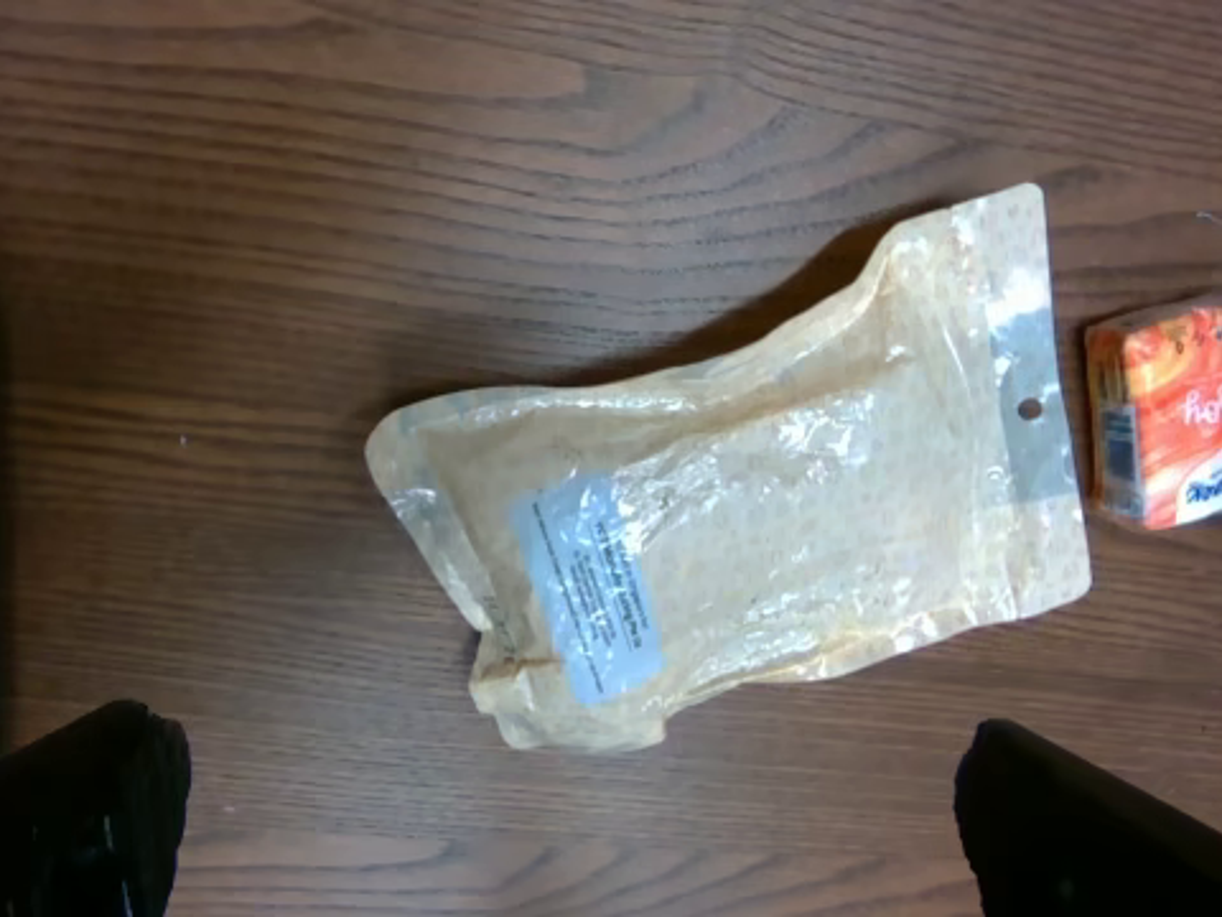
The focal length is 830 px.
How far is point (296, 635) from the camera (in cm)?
29.3
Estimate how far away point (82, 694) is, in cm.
28.9
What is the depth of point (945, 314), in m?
0.272
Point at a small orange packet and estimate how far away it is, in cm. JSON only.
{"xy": [1179, 357], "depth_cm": 28.1}
